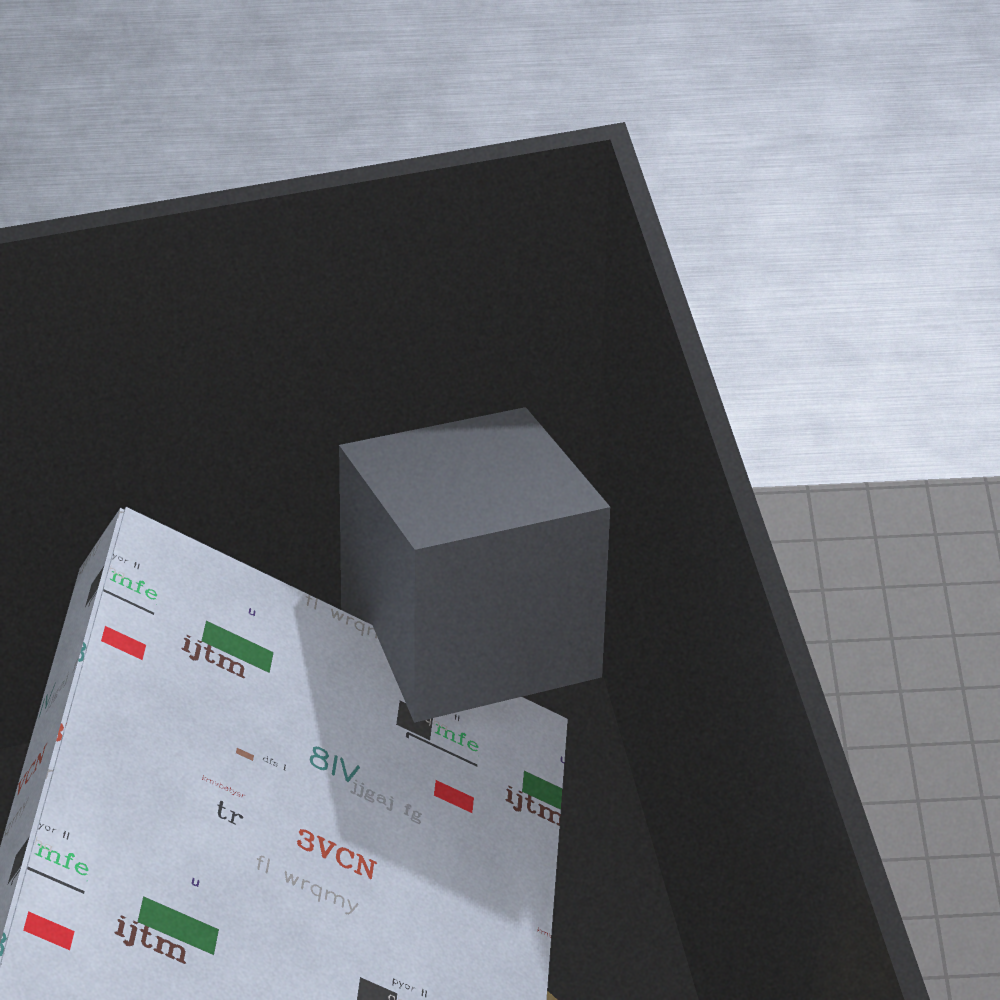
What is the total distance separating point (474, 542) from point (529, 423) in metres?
0.05

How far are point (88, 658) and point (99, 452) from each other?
0.13 m

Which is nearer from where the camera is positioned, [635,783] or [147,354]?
[147,354]

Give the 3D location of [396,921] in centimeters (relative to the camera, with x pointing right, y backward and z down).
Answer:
(-2.2, -59.6, 9.0)

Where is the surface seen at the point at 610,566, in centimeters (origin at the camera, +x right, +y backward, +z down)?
(3.1, -78.9, 1.9)

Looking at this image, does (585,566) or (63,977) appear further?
(585,566)

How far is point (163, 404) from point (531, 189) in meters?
0.11

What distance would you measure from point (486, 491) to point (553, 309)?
0.10 m

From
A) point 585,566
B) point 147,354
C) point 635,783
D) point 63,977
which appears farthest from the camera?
point 635,783

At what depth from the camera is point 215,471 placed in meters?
0.74

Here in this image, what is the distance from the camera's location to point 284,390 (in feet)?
2.37

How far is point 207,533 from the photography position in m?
0.76

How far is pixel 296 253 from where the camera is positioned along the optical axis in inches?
26.79

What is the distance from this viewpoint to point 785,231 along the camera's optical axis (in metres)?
1.79

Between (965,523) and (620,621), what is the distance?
0.15 m

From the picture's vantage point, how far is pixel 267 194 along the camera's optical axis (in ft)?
2.18

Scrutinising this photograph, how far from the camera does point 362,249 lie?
685 millimetres

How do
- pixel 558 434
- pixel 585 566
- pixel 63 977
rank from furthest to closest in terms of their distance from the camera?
1. pixel 558 434
2. pixel 585 566
3. pixel 63 977

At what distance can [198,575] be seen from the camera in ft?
2.09

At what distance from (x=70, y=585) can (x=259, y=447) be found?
73 mm

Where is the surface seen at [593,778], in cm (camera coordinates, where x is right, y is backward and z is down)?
(2.7, -81.9, 8.2)

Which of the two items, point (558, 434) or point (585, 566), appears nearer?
point (585, 566)

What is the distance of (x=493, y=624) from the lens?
25.03 inches
